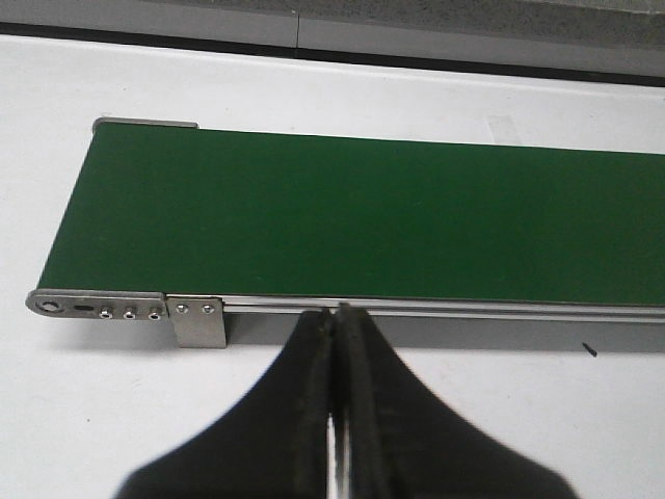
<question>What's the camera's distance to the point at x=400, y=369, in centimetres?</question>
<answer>9</answer>
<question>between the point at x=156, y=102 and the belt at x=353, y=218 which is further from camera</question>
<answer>point at x=156, y=102</answer>
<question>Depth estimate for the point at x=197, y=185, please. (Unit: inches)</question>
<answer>15</answer>
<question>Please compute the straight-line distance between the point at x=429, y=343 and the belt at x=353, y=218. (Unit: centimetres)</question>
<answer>11</answer>
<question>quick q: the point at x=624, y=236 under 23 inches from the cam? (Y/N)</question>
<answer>Y</answer>
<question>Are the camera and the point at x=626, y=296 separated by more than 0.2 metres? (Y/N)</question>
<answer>Y</answer>
